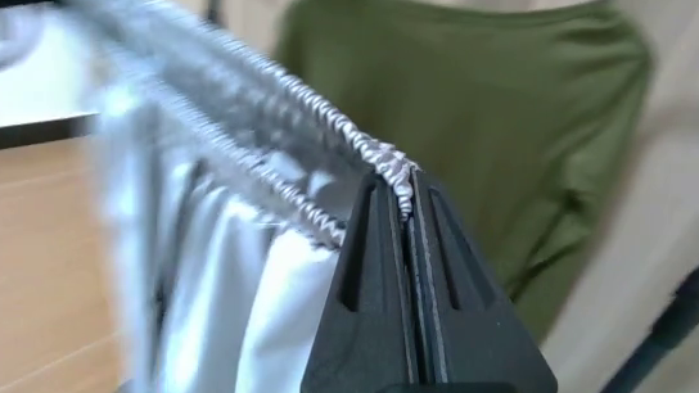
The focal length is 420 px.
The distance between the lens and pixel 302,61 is 40 cm.
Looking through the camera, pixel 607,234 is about 56 cm away.
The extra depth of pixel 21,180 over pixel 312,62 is 109 cm.
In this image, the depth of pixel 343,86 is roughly 41 cm.
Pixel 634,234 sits 54 cm from the camera.
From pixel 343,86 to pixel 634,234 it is 44 cm.
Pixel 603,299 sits 60 cm from the camera.
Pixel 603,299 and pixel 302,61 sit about 54 cm from each other.
